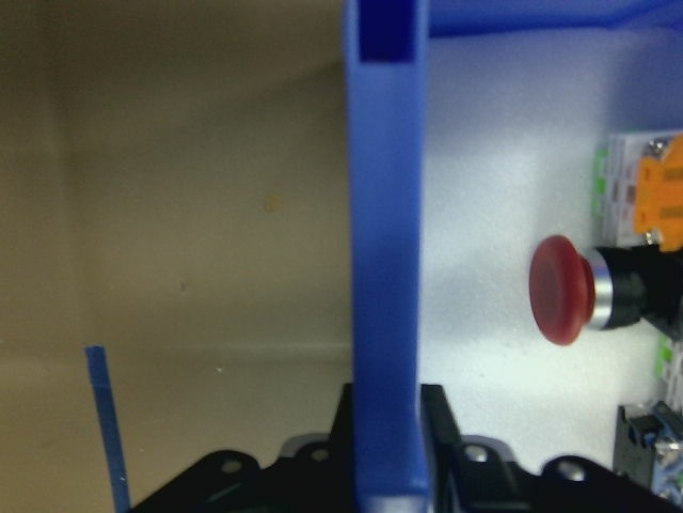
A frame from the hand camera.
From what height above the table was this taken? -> 21.5 cm
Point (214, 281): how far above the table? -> 0.0 cm
